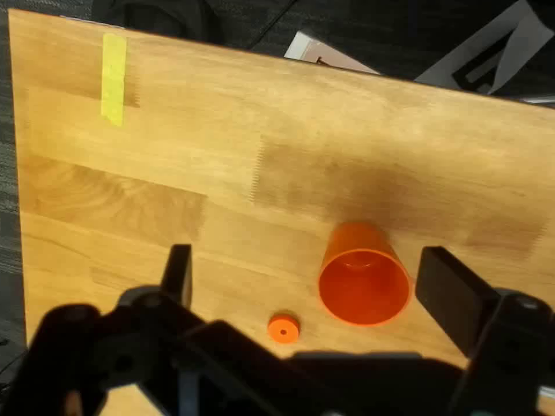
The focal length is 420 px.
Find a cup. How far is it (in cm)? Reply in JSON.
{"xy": [363, 278], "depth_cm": 42.9}
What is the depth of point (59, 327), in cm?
10.2
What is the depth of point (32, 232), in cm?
52.9
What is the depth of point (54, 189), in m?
0.496
